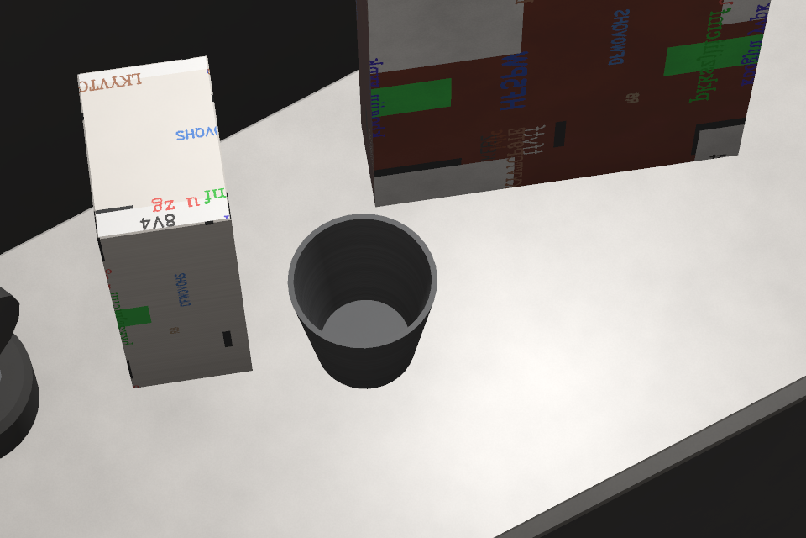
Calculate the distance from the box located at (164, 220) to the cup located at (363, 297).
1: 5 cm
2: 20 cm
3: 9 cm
2: 20 cm
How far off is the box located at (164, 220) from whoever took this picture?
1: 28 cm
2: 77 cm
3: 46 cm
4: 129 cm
4: 129 cm
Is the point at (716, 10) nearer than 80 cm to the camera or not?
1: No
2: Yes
1: No
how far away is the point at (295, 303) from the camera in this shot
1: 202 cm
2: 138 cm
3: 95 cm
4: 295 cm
2: 138 cm
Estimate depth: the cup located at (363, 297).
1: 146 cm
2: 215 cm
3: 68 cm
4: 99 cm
1: 146 cm
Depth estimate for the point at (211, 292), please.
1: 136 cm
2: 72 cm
1: 136 cm
